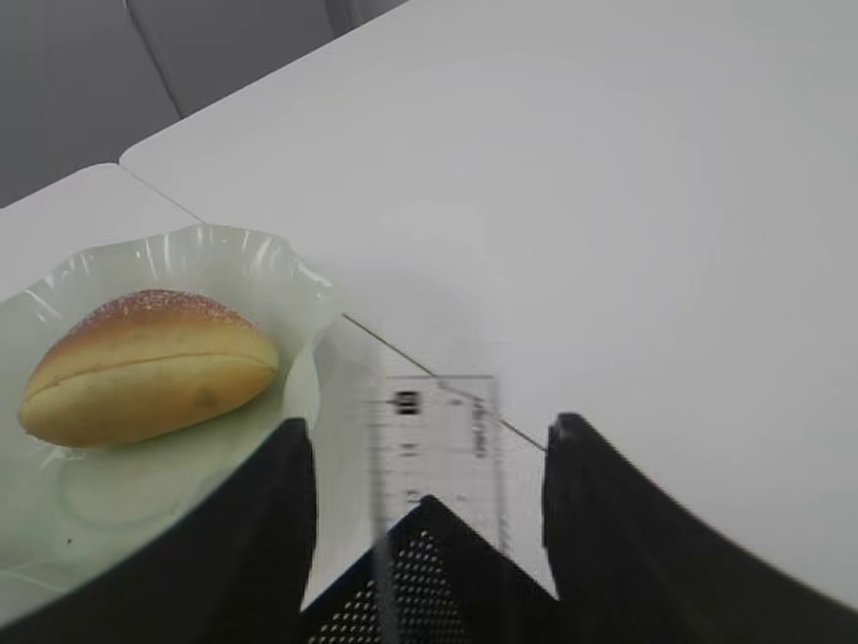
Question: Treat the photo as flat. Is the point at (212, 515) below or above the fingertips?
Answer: Below

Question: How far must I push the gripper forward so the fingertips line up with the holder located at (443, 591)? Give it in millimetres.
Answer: 20 millimetres

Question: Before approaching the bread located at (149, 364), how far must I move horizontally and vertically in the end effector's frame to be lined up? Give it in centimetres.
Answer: 12.2 centimetres left; 7.8 centimetres down

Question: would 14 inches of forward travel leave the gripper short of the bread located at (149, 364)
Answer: No

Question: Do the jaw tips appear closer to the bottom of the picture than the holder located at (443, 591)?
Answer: No

